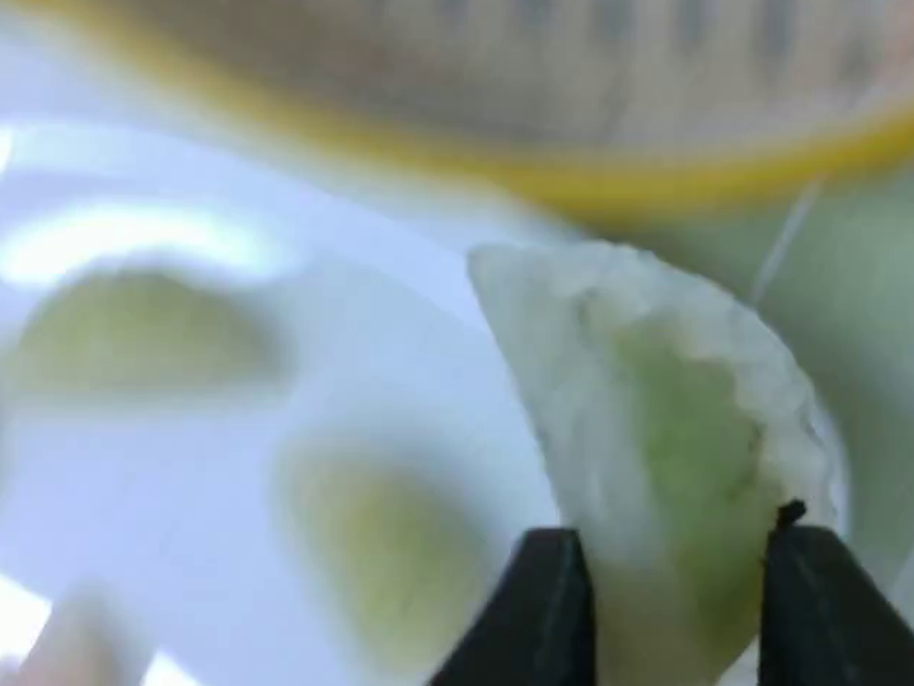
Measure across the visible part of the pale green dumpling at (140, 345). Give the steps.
Real size ≈ 2.5 cm
Endpoints: (140, 269), (140, 398)
Size in the image = 398 - 269 = 129 px
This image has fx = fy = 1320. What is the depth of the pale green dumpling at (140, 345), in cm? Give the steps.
Distance = focal length · real size / size in the image = 1320 · 2.5 / 129 = 25.6 cm
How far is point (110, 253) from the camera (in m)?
0.255
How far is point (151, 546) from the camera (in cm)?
26.2
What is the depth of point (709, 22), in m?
0.205
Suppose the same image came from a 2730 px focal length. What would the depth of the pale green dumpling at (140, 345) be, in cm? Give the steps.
Distance = focal length · real size / size in the image = 2730 · 2.5 / 129 = 52.9 cm
